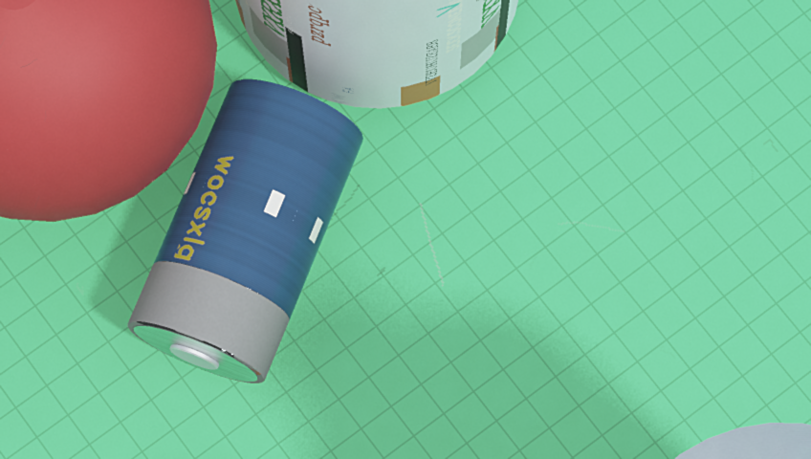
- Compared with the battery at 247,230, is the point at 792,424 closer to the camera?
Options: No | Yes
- Yes
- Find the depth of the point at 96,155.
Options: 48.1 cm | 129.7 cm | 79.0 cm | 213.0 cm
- 48.1 cm
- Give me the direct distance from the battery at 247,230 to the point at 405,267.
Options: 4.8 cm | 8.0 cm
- 4.8 cm
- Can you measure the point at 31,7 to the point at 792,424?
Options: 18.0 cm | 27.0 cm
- 18.0 cm
